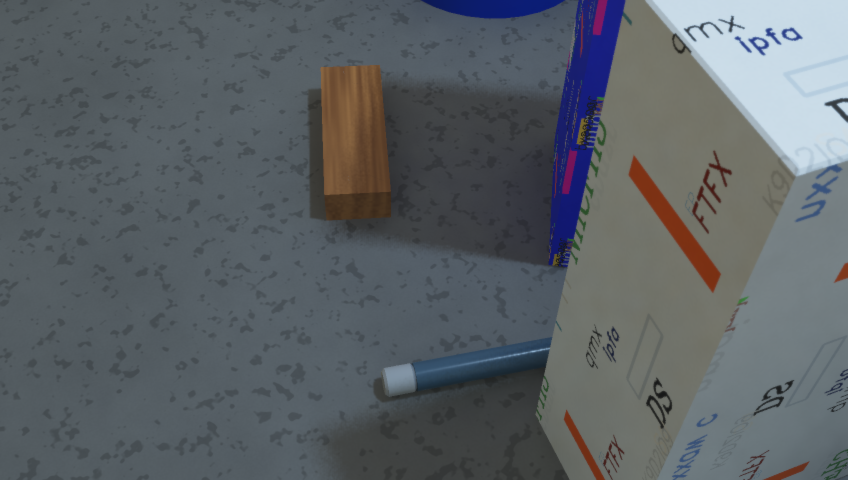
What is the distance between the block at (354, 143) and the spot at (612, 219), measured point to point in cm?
Just about 18.2 centimetres.
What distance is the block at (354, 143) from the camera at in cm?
It's roughly 40.4 centimetres from the lens.
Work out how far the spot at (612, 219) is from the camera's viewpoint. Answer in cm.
I'd say 24.2 centimetres.
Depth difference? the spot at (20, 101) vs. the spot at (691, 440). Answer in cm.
It's 19.0 centimetres deeper.
